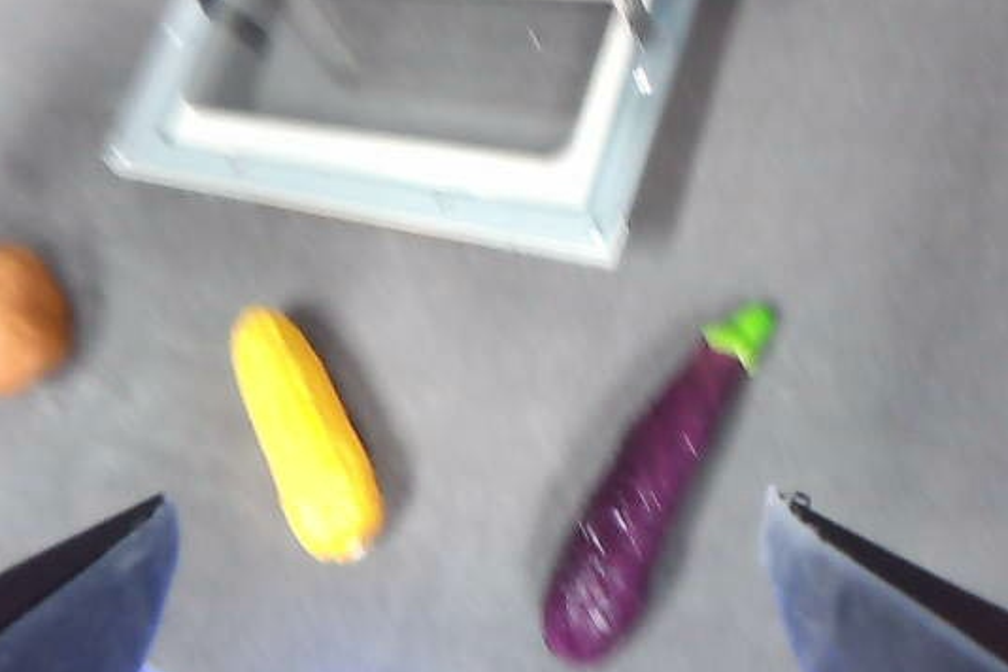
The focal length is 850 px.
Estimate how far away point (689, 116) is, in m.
0.413
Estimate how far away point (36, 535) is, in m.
0.476
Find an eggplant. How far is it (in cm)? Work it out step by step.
Position in the image: (652, 486)
Endpoints: (565, 659), (729, 313)
Span in pixels = √((729 − 565)² + (659 − 313)²) = 383 px
Real span ≈ 16.7 cm
Depth = focal length × real span / span in pixels = 850 × 16.7 / 383 = 37.1 cm
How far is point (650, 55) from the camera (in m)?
0.384
